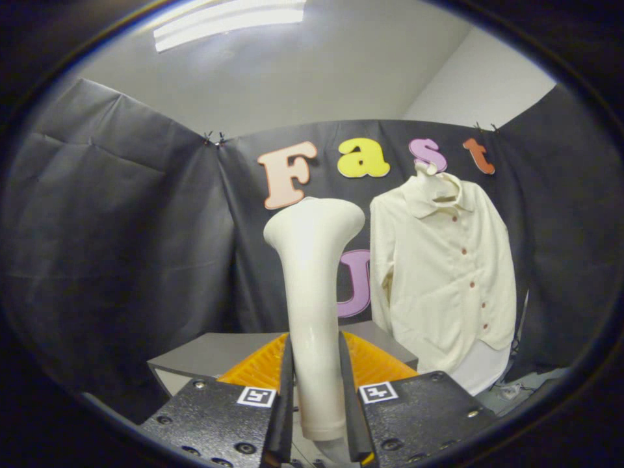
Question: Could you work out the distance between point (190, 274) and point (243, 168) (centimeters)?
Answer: About 59.2 cm

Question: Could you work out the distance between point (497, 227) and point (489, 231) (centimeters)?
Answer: About 4.8 cm

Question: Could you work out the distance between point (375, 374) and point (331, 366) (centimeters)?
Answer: About 3.6 cm

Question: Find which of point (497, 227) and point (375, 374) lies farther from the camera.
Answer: Point (497, 227)

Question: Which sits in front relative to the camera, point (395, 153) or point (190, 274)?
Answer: Point (190, 274)

